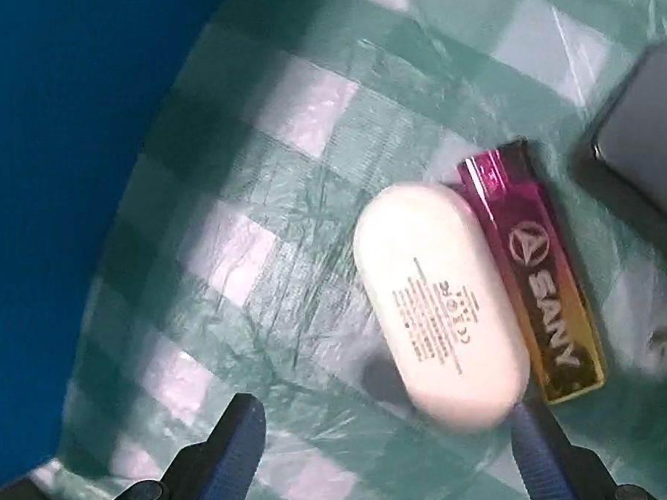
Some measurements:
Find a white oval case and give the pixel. (441, 312)
